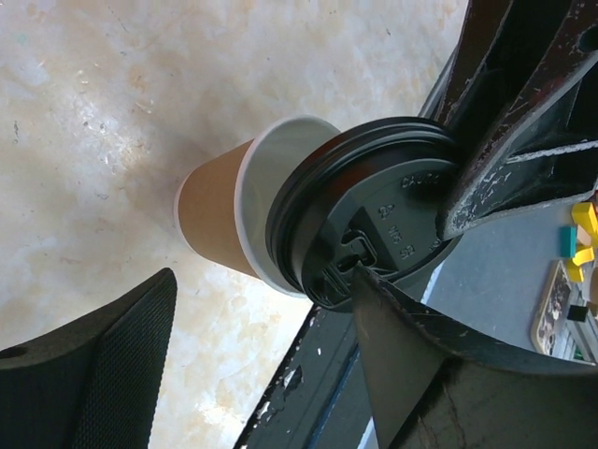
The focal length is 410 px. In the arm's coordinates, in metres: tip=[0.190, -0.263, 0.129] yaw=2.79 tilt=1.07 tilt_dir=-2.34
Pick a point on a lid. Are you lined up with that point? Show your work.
Lid: at (364, 214)
Where the gripper would land if lowered vertically: (150, 266)
Gap right in the image: about 0.027 m
Gap up in the image: about 0.023 m
Image right, in the arm's axes = (cos(yaw), sin(yaw)) = (cos(2.79), sin(2.79)) = (-0.939, 0.344)
Image up, in the arm's axes = (-sin(yaw), cos(yaw)) = (-0.344, -0.939)
Move = gap right * image right + gap up * image up = 0.027 * (-0.939, 0.344) + 0.023 * (-0.344, -0.939) = (-0.033, -0.012) m
New position = tip + move = (0.190, -0.263) + (-0.033, -0.012) = (0.157, -0.275) m
Distance to move = sqrt((-0.033)^2 + (-0.012)^2) = 0.035 m
Lined up (within 0.02 m)? 0.035 >= 0.02, so no
